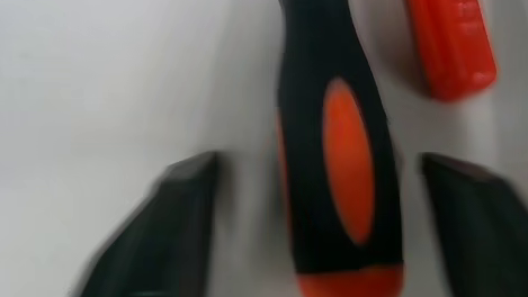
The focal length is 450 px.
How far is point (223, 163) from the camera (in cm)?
10.8
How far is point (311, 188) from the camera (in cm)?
9.0
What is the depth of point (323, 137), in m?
0.09
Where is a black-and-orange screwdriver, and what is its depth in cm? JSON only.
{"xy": [334, 177], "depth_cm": 8.8}
